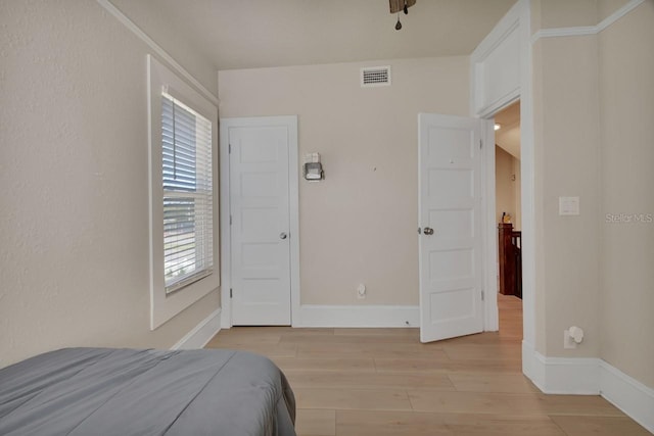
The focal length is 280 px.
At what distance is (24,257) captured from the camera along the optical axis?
45.0 inches

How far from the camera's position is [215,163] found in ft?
9.55

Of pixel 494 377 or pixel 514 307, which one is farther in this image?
pixel 514 307

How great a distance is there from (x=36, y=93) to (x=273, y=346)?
2286 millimetres

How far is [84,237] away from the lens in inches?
55.9

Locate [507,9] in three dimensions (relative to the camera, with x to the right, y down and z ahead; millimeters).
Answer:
(1383, -1599, 2180)

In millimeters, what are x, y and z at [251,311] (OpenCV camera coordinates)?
(-793, 993, 3002)

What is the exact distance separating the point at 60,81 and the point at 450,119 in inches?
109

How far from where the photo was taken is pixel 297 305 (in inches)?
117

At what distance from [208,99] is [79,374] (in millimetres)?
2487

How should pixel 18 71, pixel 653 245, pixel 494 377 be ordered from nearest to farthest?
1. pixel 18 71
2. pixel 653 245
3. pixel 494 377

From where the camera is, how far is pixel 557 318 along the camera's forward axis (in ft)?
6.18

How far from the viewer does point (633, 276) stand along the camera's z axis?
65.1 inches

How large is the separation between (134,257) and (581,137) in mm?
2962

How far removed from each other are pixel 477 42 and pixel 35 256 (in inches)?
137

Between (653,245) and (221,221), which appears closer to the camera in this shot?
(653,245)

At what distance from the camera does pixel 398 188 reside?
9.61 ft

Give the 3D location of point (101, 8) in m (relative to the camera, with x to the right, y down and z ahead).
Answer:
(-1.21, -1.13, 1.53)

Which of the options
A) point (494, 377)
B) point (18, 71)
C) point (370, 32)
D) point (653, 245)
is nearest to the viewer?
point (18, 71)

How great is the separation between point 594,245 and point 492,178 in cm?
110

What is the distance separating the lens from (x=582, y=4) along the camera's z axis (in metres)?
1.83

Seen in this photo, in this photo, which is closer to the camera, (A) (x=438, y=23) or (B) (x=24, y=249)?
(B) (x=24, y=249)

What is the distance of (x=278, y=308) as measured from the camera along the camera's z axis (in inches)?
118
